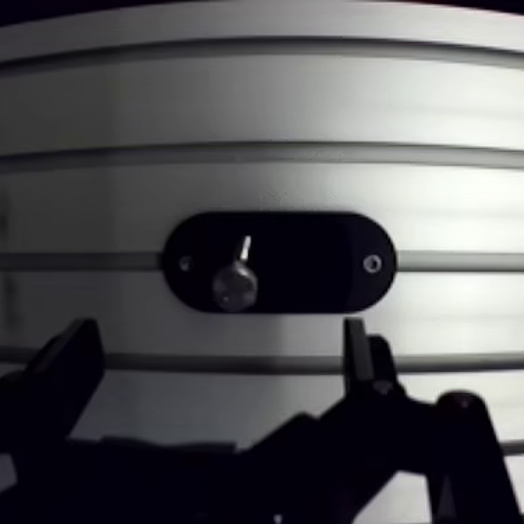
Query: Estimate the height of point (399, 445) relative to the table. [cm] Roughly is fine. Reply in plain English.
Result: It's 13 cm up.
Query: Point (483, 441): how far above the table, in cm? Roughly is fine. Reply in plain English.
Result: It's 14 cm up.
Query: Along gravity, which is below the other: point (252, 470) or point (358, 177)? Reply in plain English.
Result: Point (358, 177) is lower.
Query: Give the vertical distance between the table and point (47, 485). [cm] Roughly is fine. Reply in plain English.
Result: Its height is 16 cm.
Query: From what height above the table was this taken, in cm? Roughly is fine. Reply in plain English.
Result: The camera is at 24 cm.
